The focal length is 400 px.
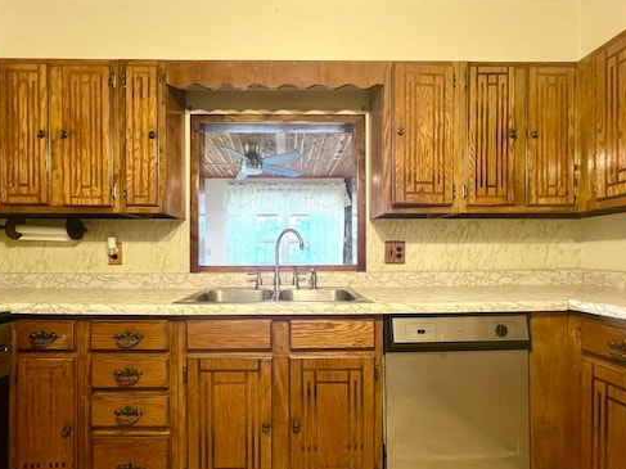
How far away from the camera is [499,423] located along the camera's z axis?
1662mm

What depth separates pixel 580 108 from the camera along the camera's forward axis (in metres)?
2.09

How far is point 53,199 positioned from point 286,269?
1.23 metres

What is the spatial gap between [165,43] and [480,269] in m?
2.13

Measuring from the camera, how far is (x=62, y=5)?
7.07 ft

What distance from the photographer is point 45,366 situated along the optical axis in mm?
1555

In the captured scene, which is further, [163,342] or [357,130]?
[357,130]

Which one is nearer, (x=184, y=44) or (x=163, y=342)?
(x=163, y=342)

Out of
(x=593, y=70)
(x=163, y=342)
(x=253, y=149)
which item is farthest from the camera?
(x=253, y=149)

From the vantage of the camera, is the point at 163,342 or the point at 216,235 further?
the point at 216,235

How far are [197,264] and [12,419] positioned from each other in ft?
3.55

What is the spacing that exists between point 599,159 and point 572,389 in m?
1.05

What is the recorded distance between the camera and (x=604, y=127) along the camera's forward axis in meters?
1.93

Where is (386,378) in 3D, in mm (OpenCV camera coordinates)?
(302, 602, 1645)

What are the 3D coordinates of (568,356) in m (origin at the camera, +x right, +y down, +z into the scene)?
(1.07, 0.52, 1.70)

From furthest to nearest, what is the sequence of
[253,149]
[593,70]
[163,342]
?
[253,149] > [593,70] > [163,342]

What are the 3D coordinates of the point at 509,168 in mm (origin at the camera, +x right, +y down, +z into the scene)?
(965, -317, 2056)

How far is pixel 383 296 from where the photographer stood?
193 cm

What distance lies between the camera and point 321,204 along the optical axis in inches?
99.4

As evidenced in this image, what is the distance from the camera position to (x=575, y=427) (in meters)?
1.66

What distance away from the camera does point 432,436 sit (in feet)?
5.37

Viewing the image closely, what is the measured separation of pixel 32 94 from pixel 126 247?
0.86 metres

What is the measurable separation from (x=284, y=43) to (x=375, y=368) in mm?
1734
